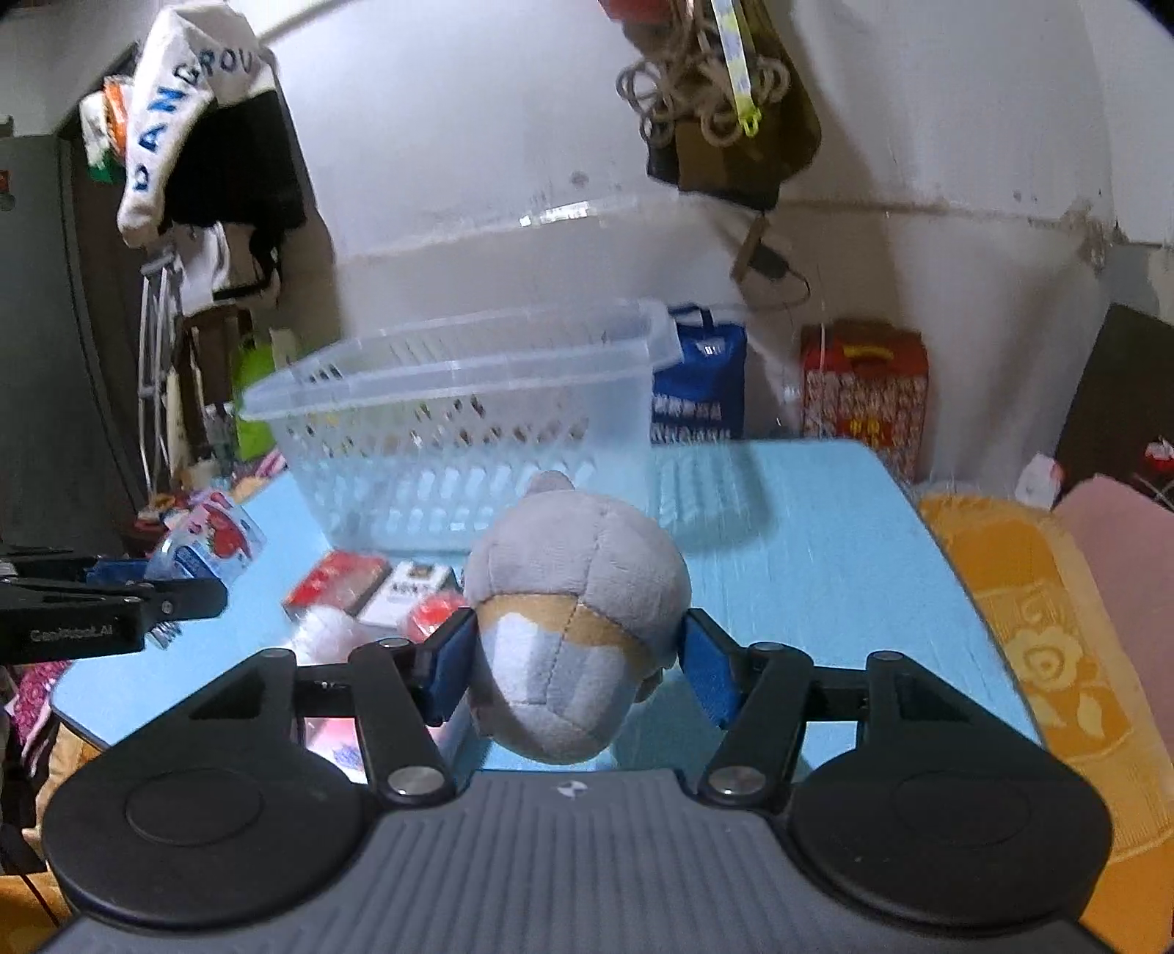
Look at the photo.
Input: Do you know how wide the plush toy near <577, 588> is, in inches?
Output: roughly 2.1 in
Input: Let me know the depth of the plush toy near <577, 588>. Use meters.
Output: Roughly 0.121 m.
